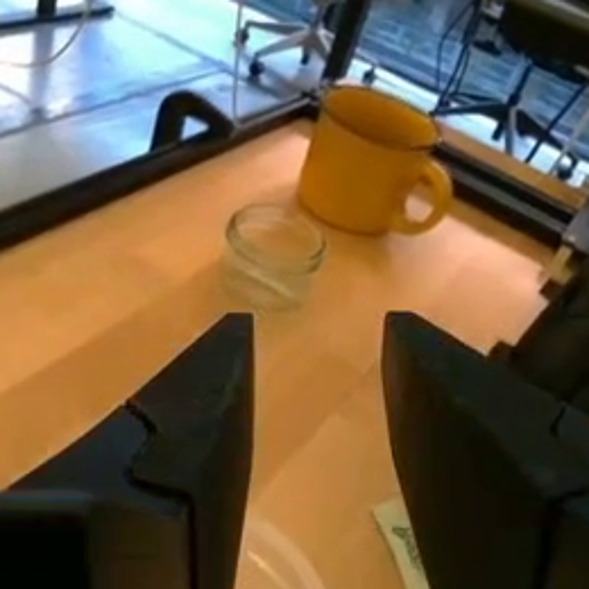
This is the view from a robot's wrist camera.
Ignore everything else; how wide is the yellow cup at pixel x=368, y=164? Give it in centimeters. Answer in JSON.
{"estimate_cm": 12}
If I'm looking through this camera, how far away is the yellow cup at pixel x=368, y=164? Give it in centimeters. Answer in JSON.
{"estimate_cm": 60}
